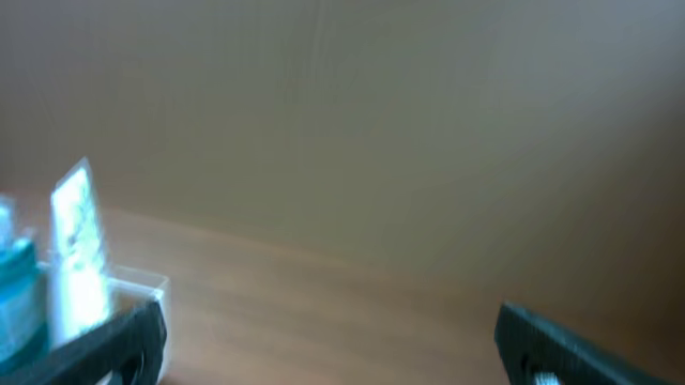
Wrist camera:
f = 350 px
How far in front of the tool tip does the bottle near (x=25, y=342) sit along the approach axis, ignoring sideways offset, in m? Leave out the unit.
0.154
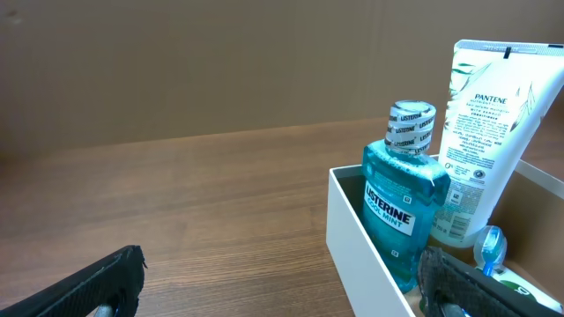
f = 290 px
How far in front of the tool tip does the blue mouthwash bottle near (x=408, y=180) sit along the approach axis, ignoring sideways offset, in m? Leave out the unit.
0.116
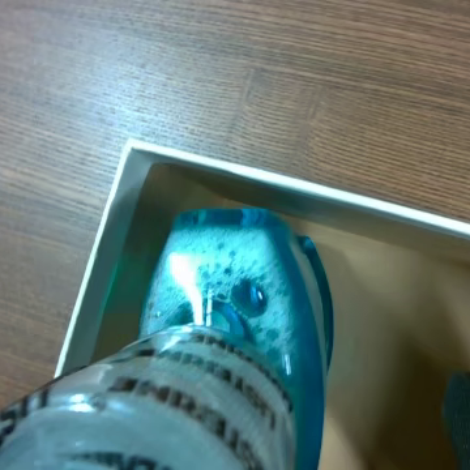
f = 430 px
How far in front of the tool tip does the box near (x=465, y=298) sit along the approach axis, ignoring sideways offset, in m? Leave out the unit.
0.098
